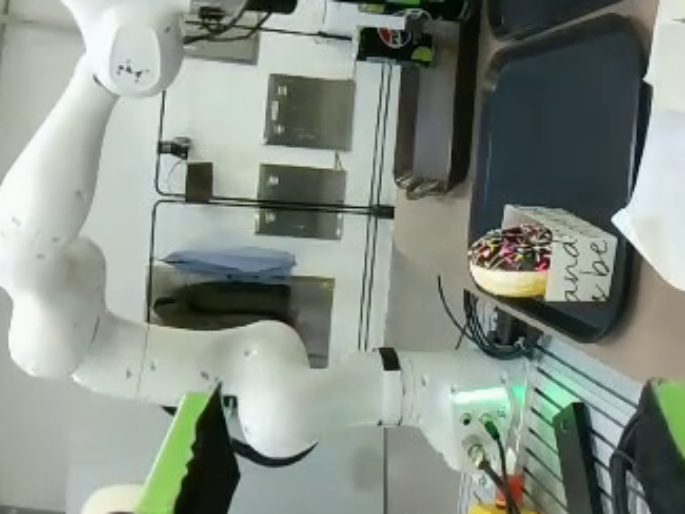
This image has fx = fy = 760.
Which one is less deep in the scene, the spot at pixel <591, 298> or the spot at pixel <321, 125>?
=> The spot at pixel <591, 298>
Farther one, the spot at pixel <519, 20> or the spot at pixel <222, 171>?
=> The spot at pixel <222, 171>
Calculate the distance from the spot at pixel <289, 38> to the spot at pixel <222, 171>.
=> 2.6ft
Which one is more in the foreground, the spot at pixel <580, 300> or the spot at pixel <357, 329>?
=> The spot at pixel <580, 300>
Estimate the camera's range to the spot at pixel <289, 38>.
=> 13.0ft
